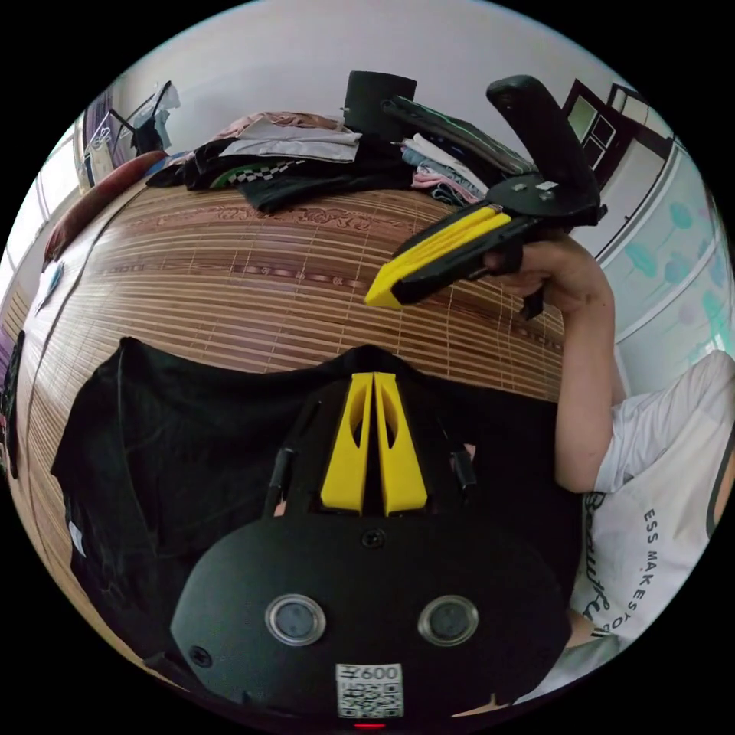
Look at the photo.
* **farther from camera (point (384, 331) vs point (419, 215)):** point (419, 215)
* **estimated 3D distance, point (419, 215) to point (285, 336):** 404 millimetres
* **extra camera distance point (439, 304) compared to point (195, 411):** 138 millimetres
* **distance camera to point (416, 326):** 345 millimetres
* **camera-to-point (450, 364) distance:** 339 millimetres
* **point (285, 336) depth value:** 302 millimetres
